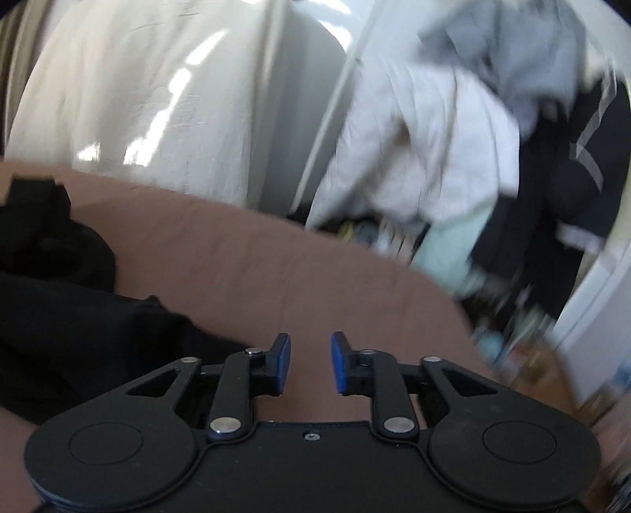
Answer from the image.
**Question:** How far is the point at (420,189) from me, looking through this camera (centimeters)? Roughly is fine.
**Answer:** 78 centimetres

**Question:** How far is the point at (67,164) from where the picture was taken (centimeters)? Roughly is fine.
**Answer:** 58 centimetres

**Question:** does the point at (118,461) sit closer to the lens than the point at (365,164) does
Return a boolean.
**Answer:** true

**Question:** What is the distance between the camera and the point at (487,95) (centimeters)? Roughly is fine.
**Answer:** 63 centimetres

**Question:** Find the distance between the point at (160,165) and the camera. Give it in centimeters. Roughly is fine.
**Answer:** 64 centimetres

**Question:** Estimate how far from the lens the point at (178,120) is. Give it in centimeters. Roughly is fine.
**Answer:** 60 centimetres

